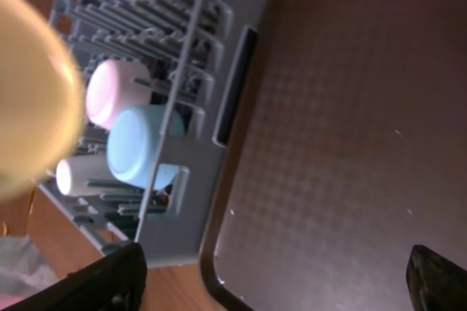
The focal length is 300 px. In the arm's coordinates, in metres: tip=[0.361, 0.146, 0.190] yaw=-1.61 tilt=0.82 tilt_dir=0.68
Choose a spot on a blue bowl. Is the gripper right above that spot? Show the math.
Blue bowl: at (134, 132)
Where the gripper would land: (406, 231)
Offset right in the picture ≈ -0.276 m
Offset up in the picture ≈ 0.108 m
Picture right, in the arm's axes = (cos(yaw), sin(yaw)) = (cos(-1.61), sin(-1.61)) = (-0.039, -0.999)
Picture up, in the arm's axes = (-sin(yaw), cos(yaw)) = (0.999, -0.039)
Move = offset right × picture right + offset up × picture up = -0.276 × (-0.039, -0.999) + 0.108 × (0.999, -0.039) = (0.119, 0.272) m
Goal = tip + move = (0.361, 0.146) + (0.119, 0.272) = (0.480, 0.418) m
Length of the move = √(0.119² + 0.272²) = 0.297 m
Lined up (within 0.02 m)? 0.297 ≥ 0.02, so no
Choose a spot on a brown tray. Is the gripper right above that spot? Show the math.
Brown tray: at (399, 100)
Where the gripper would land: (406, 231)
Offset right in the picture ≈ 0.001 m
Offset up in the picture ≈ 0.117 m
Picture right, in the arm's axes = (cos(yaw), sin(yaw)) = (cos(-1.61), sin(-1.61)) = (-0.039, -0.999)
Picture up, in the arm's axes = (-sin(yaw), cos(yaw)) = (0.999, -0.039)
Move = offset right × picture right + offset up × picture up = 0.001 × (-0.039, -0.999) + 0.117 × (0.999, -0.039) = (0.117, -0.006) m
Goal = tip + move = (0.361, 0.146) + (0.117, -0.006) = (0.478, 0.140) m
Length of the move = √(0.117² + (-0.006)²) = 0.117 m
Lined up (within 0.02 m)? 0.117 ≥ 0.02, so no
